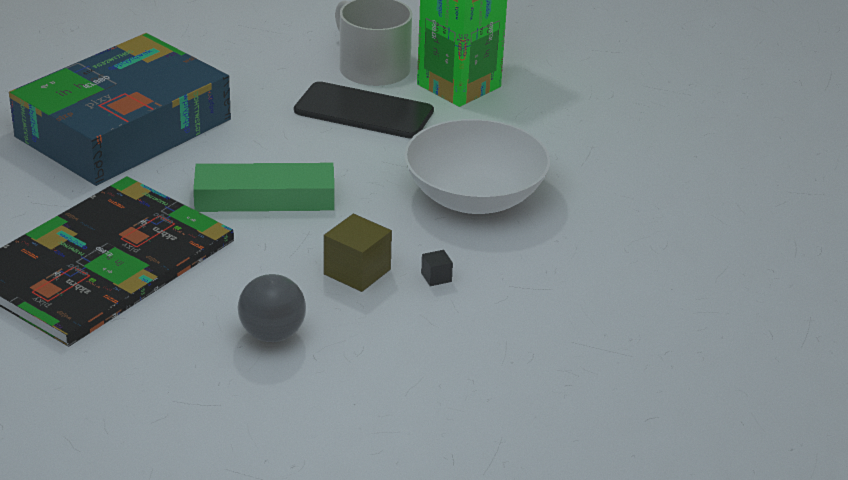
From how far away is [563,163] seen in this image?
1.891 m

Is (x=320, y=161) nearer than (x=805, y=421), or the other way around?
(x=805, y=421)

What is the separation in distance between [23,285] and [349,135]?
457 millimetres

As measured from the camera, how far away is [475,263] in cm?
172.4

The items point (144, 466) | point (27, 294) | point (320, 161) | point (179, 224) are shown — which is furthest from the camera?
point (320, 161)

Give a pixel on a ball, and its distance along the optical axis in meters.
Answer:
(271, 308), 1.561 meters

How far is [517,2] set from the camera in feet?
7.295

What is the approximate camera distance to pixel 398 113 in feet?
6.414

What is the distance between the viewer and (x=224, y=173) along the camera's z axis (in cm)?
179.5

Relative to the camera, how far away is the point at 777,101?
202.7cm

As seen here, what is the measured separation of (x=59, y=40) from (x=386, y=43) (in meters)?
0.433

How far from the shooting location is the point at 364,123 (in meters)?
1.934

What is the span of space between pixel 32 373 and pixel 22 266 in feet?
0.512

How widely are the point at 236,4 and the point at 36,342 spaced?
74.0cm

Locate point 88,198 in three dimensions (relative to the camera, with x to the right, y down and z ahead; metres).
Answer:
(-0.365, -0.045, 1.772)

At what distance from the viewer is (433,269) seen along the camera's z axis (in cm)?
167.6

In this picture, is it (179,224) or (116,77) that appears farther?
(116,77)

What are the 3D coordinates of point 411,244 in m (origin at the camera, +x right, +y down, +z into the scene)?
(-0.013, 0.005, 1.748)
